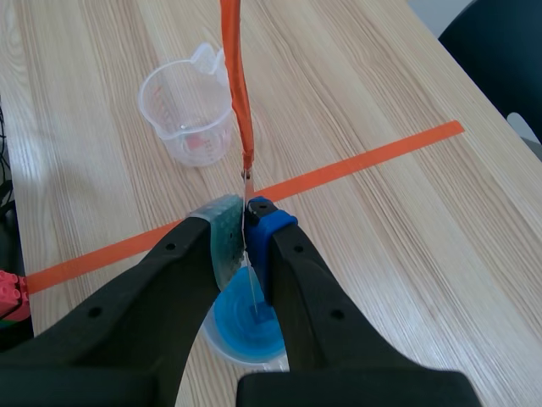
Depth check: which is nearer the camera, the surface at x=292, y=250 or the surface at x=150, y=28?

surface at x=292, y=250

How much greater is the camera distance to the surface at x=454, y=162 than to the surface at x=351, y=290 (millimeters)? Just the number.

63

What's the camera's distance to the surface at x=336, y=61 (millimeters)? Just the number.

459

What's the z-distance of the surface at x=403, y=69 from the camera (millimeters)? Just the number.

457

